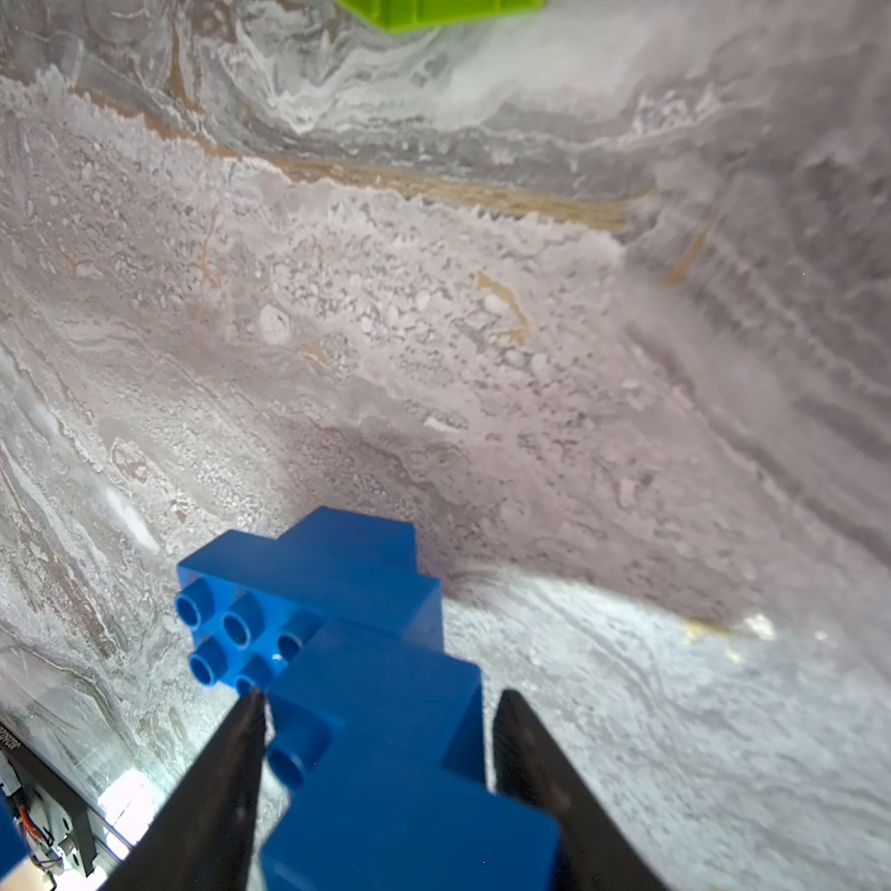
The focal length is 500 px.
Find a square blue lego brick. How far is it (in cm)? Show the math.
Position in the image: (388, 824)
Endpoints: (287, 811), (538, 811)
Span in pixels = 538 - 287 = 251 px
True span ≈ 3.3 cm
Distance from the camera = focal length * true span / span in pixels = 500 * 3.3 / 251 = 6.6 cm
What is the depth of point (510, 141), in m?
0.095
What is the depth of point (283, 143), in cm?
12.0
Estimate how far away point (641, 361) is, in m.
0.094
